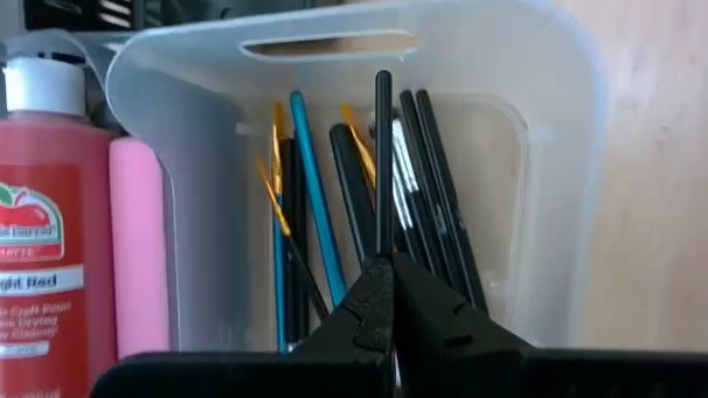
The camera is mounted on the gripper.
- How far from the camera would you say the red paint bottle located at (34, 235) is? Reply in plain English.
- 5.8 inches or so.
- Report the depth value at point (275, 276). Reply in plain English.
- Looks like 7.2 inches.
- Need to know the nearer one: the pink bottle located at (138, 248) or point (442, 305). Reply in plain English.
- Looks like point (442, 305).
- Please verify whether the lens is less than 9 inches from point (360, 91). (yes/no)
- Yes.
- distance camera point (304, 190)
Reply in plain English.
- Approximately 7.1 inches.
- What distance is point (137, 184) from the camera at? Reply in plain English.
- Point (137, 184) sits about 6.2 inches away.
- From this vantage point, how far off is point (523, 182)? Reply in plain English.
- 5.9 inches or so.
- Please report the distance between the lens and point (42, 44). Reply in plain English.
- 6.3 inches or so.
